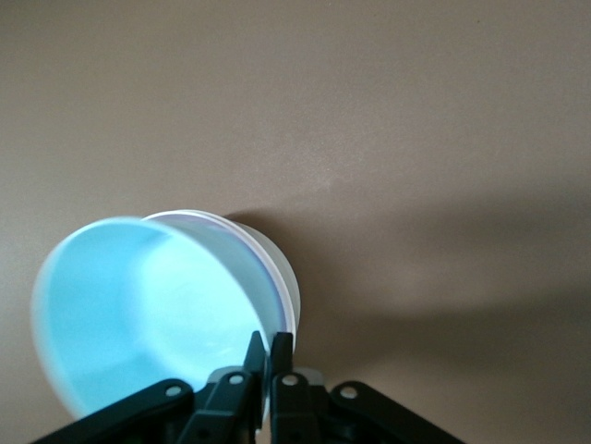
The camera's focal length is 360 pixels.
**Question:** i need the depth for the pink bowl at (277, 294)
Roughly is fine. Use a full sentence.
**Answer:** The camera is separated from the pink bowl at (277, 294) by 17 centimetres.

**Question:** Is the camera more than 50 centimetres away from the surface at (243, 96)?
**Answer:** No.

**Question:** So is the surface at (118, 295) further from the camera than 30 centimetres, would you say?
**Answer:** No.

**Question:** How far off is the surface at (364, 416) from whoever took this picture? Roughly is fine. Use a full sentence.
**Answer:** The camera sees the surface at (364, 416) at a depth of 10 centimetres.

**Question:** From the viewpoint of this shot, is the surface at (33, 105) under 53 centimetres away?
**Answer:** Yes.

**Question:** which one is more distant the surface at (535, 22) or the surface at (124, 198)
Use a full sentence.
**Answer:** Of the two, the surface at (535, 22) and the surface at (124, 198), the farther is the surface at (124, 198).

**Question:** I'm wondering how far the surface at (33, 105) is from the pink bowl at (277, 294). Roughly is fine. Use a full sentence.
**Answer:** The distance separating the pink bowl at (277, 294) and the surface at (33, 105) is roughly 26 centimetres.

